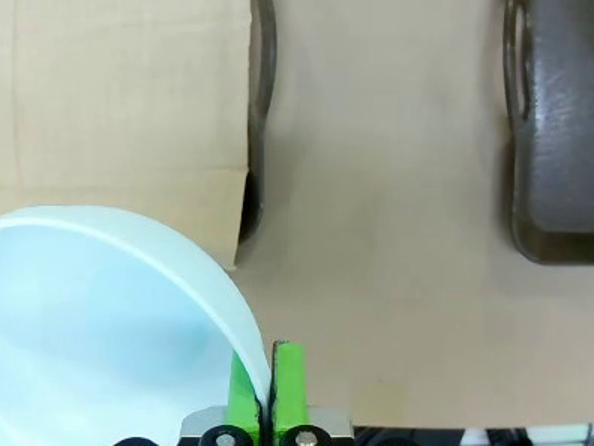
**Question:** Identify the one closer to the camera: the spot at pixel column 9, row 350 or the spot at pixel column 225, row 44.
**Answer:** The spot at pixel column 9, row 350

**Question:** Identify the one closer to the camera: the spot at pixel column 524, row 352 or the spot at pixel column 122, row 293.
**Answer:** The spot at pixel column 122, row 293

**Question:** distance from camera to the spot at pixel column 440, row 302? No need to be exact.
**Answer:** 16 inches

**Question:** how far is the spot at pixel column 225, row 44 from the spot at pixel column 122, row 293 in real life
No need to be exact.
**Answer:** 10 inches

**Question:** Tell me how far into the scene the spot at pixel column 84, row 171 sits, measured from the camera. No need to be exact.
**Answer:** 16 inches

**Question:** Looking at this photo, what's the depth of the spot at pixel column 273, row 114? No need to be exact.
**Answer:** 15 inches

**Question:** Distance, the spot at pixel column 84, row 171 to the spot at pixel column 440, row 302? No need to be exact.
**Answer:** 12 inches

